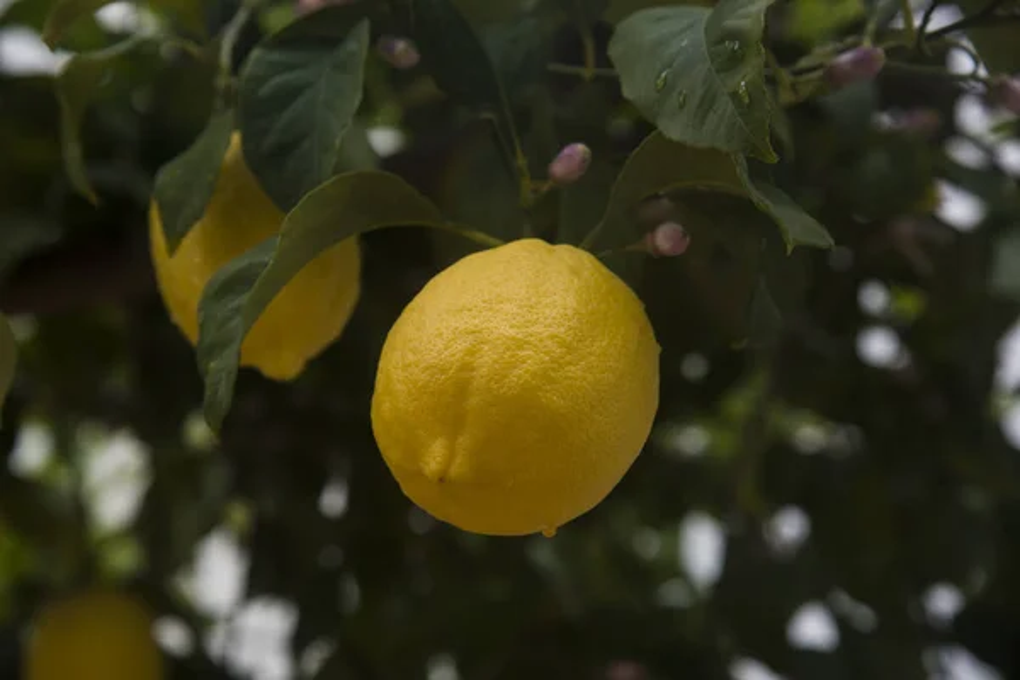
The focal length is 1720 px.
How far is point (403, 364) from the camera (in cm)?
40.1
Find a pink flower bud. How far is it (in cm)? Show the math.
Location: (855, 65)
Endpoints: (825, 77), (884, 55)
Size in the image = √((884 - 825)² + (77 - 55)²) = 63 px
True size ≈ 1.6 cm
Depth = focal length × true size / size in the image = 1720 × 1.6 / 63 = 43.7 cm
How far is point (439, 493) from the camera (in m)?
0.393
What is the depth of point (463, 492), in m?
0.389
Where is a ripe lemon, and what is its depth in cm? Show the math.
Location: (515, 390)
Endpoints: (424, 509), (607, 271)
Size in the image = √((607 - 424)² + (509 - 271)²) = 300 px
True size ≈ 6.9 cm
Depth = focal length × true size / size in the image = 1720 × 6.9 / 300 = 39.6 cm
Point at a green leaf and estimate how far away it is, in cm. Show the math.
Location: (286, 260)
Endpoints: (198, 352), (395, 175)
Size in the image = √((395 - 198)² + (352 - 175)²) = 265 px
True size ≈ 6.4 cm
Depth = focal length × true size / size in the image = 1720 × 6.4 / 265 = 41.5 cm
